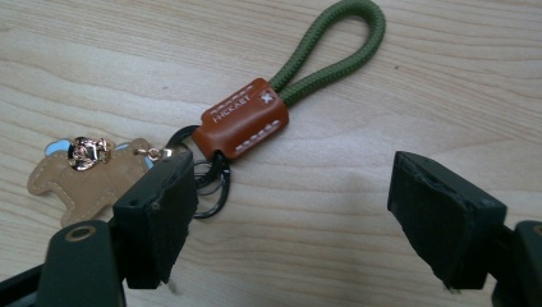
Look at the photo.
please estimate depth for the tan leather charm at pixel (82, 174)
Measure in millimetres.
about 121 mm
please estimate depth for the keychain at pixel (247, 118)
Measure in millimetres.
about 114 mm
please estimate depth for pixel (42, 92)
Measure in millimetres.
about 133 mm
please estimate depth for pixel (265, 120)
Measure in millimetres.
about 115 mm
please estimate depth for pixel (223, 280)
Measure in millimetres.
about 117 mm
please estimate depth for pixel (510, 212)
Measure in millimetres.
about 119 mm
